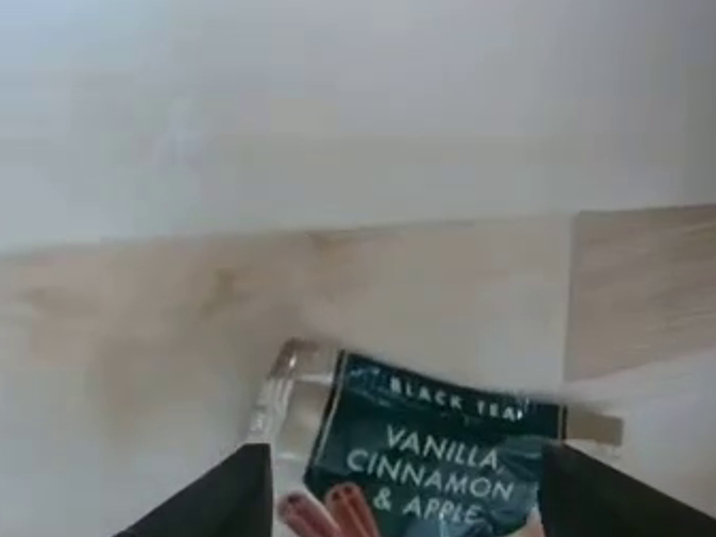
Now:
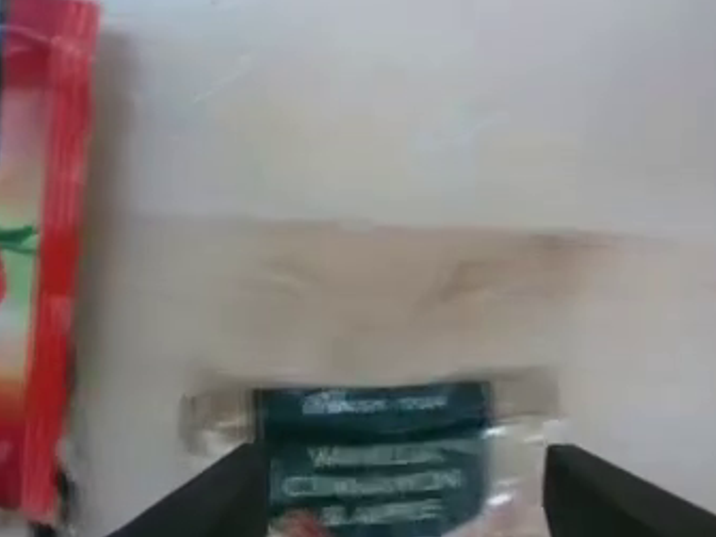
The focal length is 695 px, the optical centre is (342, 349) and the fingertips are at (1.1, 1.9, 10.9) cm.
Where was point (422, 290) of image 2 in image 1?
[183, 302]
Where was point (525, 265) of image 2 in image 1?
[297, 264]
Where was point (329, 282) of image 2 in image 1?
[77, 307]
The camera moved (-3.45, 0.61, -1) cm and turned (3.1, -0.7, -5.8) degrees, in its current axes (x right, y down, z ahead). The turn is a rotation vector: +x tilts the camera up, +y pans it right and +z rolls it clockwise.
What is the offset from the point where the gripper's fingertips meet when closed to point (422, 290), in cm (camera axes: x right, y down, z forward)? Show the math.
Same point in image 1: (183, 302)
Lens distortion: small
Corrected for the turn = (183, 302) rotated by (-3.1, 0.7, 5.8) degrees = (196, 324)
Parallax in x = 196 − 422 = -226 px
Pixels from centre = 196 − 342 = -146 px
Depth = (focal length × move right − pixels from centre × move ahead) / parallax = (695 × (-3.45) − (-146) × (-1)) / (-226) = (-2397.75 − 146) / (-226) = -2543.75 / (-226) = 11.3 cm
Right of the camera = (x − centre x) × depth / focal length = (422 − 342) × 11.3 / 695 = 1.3 cm
Down from the camera = (y − centre y) × depth / focal length = (290 − 349) × 11.3 / 695 = -1.0 cm
From the fingertips = (right, down, depth) − fingertips = (1.3, -1.0, 11.3) − (1.1, 1.9, 10.9) = (0.2, -2.9, 0.4) cm
Between the fingers? no
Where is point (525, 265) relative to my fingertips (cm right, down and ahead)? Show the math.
Same point in image 1: (297, 264)
Lens distortion: small
Corrected for the turn = (297, 264) rotated by (-3.1, 0.7, 5.8) degrees = (313, 298)
Parallax in x = 313 − 525 = -212 px
Pixels from centre = 313 − 342 = -29 px
Depth = (focal length × move right − pixels from centre × move ahead) / parallax = (695 × (-3.45) − (-29) × (-1)) / (-212) = (-2397.75 − 29) / (-212) = -2426.75 / (-212) = 11.4 cm
Right of the camera = (x − centre x) × depth / focal length = (525 − 342) × 11.4 / 695 = 3.0 cm
Down from the camera = (y − centre y) × depth / focal length = (265 − 349) × 11.4 / 695 = -1.4 cm
From the fingertips = (right, down, depth) − fingertips = (3.0, -1.4, 11.4) − (1.1, 1.9, 10.9) = (1.9, -3.3, 0.5) cm
Between the fingers? no
